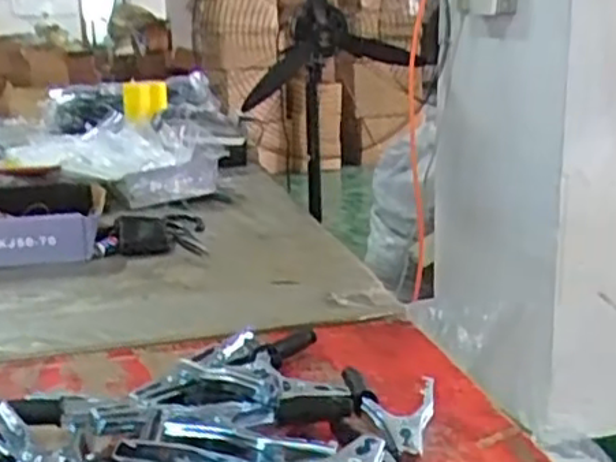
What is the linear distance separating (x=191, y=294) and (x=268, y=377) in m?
0.416

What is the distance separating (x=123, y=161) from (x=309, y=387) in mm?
1011

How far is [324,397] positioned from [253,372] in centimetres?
7.6

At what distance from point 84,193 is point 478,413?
0.898 metres

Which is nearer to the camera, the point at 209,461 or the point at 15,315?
the point at 209,461

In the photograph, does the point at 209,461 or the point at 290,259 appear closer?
the point at 209,461

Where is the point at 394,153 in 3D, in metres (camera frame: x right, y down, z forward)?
(0.323, -0.289, 2.968)

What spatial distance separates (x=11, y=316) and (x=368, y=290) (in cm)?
43.7

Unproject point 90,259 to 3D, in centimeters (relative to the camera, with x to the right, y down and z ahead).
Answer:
(-32.1, 4.1, 116.7)

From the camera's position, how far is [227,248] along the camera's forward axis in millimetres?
1205

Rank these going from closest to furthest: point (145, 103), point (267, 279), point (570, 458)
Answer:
point (267, 279) → point (570, 458) → point (145, 103)

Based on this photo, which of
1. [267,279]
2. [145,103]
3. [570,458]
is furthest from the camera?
[145,103]

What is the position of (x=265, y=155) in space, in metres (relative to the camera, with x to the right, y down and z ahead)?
(-0.133, -0.238, 2.483)

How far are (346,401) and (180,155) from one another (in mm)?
988

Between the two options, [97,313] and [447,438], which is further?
[97,313]

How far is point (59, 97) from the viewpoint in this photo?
267.4 cm

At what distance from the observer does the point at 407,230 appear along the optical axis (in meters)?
2.961

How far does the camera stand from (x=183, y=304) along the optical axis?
3.312 ft

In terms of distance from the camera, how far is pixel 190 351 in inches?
33.33

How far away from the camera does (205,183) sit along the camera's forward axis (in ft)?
5.122

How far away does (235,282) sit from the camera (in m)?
1.064

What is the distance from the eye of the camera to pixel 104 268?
1142mm

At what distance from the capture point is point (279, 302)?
1.005m
